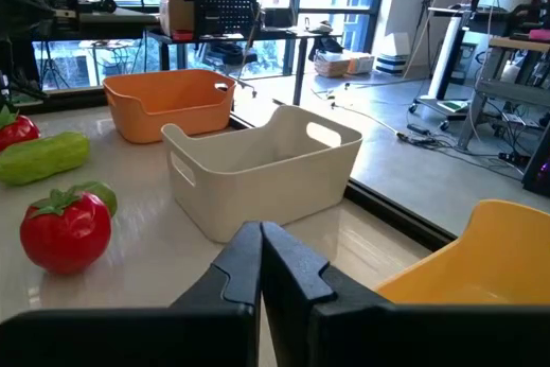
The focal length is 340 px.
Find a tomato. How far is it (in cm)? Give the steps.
Position in the image: (66, 231)
Edges: (44, 199), (89, 263)
Span in pixels = sqrt((89 - 44)^2 + (263 - 199)^2) = 78 px
Real span: about 6.3 cm
Distance from the camera = focal length * real span / span in pixels = 340 * 6.3 / 78 = 27.5 cm
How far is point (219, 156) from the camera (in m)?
0.428
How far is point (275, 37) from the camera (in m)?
2.837
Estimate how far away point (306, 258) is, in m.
0.078
